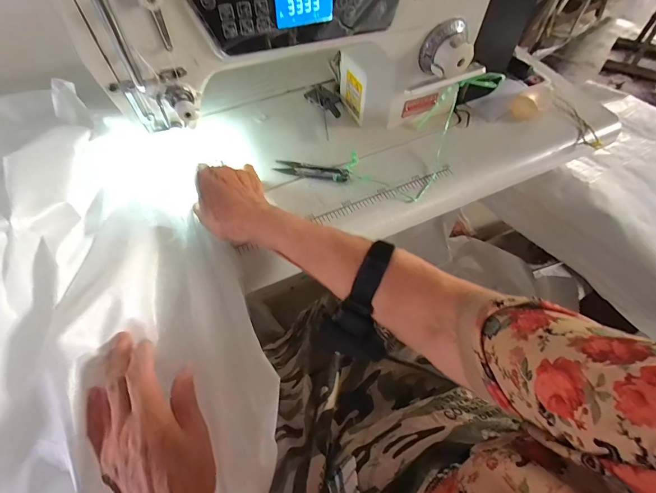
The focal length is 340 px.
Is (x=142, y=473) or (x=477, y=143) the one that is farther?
(x=477, y=143)

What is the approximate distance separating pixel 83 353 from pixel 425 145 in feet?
1.429

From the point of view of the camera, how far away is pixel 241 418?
32.2cm

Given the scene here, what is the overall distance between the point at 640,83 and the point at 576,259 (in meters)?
0.617

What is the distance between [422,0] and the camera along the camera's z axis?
35.8 cm

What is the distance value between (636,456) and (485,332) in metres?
0.100

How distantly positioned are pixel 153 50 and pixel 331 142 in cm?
22.9

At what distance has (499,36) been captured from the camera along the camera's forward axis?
457 mm

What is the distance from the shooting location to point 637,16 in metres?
1.163

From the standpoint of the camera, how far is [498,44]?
0.465 m

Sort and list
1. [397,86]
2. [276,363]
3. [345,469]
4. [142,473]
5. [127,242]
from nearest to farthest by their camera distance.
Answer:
1. [142,473]
2. [127,242]
3. [345,469]
4. [397,86]
5. [276,363]

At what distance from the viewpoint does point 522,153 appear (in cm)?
47.0

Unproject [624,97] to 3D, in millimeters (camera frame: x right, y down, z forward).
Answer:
(609, -304, 704)

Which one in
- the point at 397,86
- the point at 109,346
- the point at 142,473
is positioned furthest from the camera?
the point at 397,86

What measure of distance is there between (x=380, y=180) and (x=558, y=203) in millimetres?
394

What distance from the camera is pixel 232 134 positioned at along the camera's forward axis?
477 mm

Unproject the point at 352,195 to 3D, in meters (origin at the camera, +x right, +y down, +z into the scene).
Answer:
(0.030, -0.063, 0.424)

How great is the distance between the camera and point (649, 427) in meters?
0.164

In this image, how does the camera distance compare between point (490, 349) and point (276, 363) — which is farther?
point (276, 363)

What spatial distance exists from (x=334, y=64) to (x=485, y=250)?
1.973 feet

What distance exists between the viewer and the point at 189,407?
278 mm

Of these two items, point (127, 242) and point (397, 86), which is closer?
point (127, 242)

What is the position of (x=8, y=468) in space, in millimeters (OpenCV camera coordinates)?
(-242, 168, 260)
